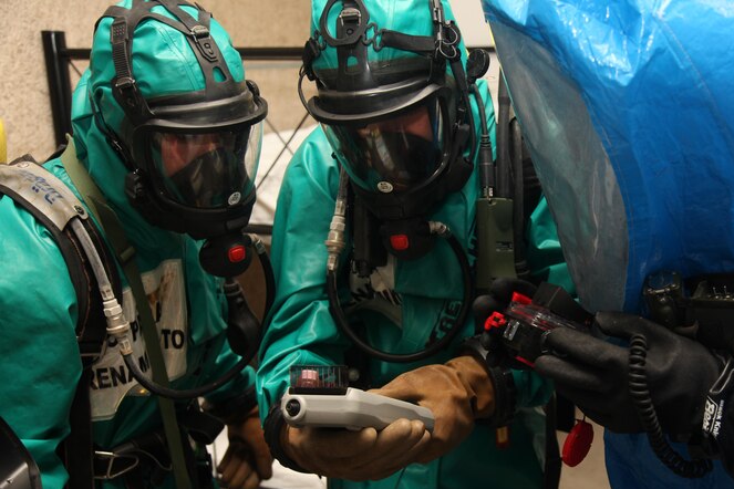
What is the distance between the camera and the green suit sleeve near (301,273)?
Answer: 196 cm.
nearer the camera? the black rubber glove near (669,383) or the breathing air hose near (337,305)
Answer: The black rubber glove.
What distance is the tan leather glove near (355,449) from the camera at?
Answer: 169 cm.
does the point at (167,85) sit closer to the lens than the black coiled cable near (651,415) does
Answer: No.
How far is the point at (60,366) from where the picture was taken?
Answer: 171 cm.
In this picture, how far from the camera is the point at (158,181)?
Answer: 182 cm.
